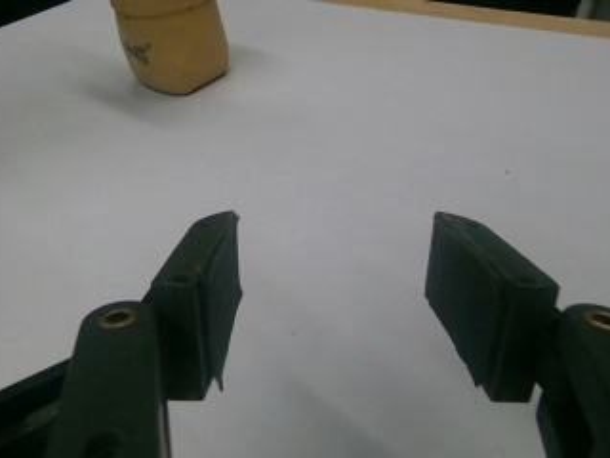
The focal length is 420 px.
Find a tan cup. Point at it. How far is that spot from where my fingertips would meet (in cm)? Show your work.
Where the fingertips would meet: at (331, 260), depth ~ 11.2 cm
Tan cup: at (172, 29), depth ~ 28.2 cm
Ahead = object depth - fingertip depth = 28.2 - 11.2 = 17.0 cm
Right of the fingertips ~ -9.5 cm
Down from the fingertips ~ -14.6 cm
Distance = sqrt(ahead**2 + right**2 + down**2) = sqrt(17.0**2 + (-9.5)**2 + (-14.6)**2) = 24.3 cm
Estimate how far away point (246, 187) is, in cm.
22.9
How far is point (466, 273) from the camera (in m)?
0.086
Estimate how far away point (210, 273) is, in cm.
8.1
